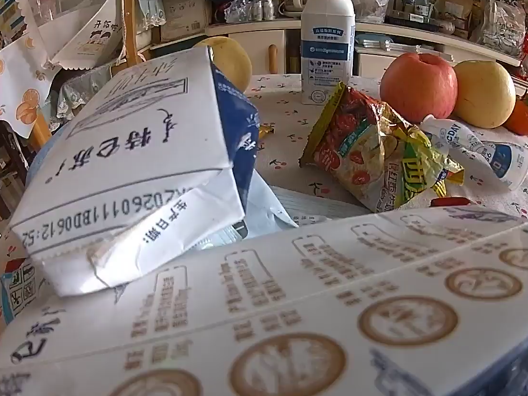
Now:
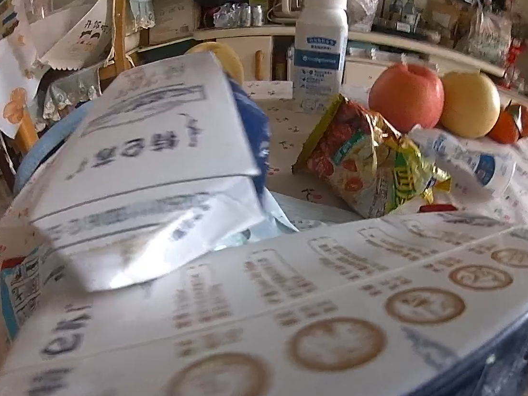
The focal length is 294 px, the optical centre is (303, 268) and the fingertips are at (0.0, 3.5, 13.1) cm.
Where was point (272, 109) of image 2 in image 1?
[281, 102]
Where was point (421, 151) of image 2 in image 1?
[433, 141]
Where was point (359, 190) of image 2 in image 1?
[366, 183]
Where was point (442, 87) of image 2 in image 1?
[455, 76]
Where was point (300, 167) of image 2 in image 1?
[307, 160]
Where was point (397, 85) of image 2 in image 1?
[408, 74]
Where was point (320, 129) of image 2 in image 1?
[325, 120]
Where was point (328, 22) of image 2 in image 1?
[333, 12]
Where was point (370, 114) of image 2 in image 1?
[376, 103]
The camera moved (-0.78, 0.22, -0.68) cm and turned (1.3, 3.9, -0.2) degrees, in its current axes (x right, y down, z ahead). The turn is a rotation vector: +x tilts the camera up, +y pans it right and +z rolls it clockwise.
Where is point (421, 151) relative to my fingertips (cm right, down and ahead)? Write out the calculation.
In image 1: (433, 141)
Lens distortion: too large to triangulate
Depth by eye ≈ 20.3 cm
Right of the camera ≈ 9.2 cm
Down from the camera ≈ -9.1 cm
Offset = (right, down, depth) - fingertips = (9.2, -9.1, 20.3) - (0.0, 3.5, 13.1) = (9.2, -12.6, 7.2) cm
Would closing now pinch that exact spot? no
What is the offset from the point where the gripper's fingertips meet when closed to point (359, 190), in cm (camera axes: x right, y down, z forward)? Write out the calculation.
In image 1: (366, 183)
Lens distortion: too large to triangulate
Depth by eye ≈ 15.8 cm
Right of the camera = (x - centre x) × depth / focal length = (359 - 303) × 15.8 / 294 = 3.0 cm
Down from the camera = (y - centre y) × depth / focal length = (190 - 268) × 15.8 / 294 = -4.2 cm
Offset = (right, down, depth) - fingertips = (3.0, -4.2, 15.8) - (0.0, 3.5, 13.1) = (3.0, -7.7, 2.7) cm
Would closing now pinch that exact spot? no
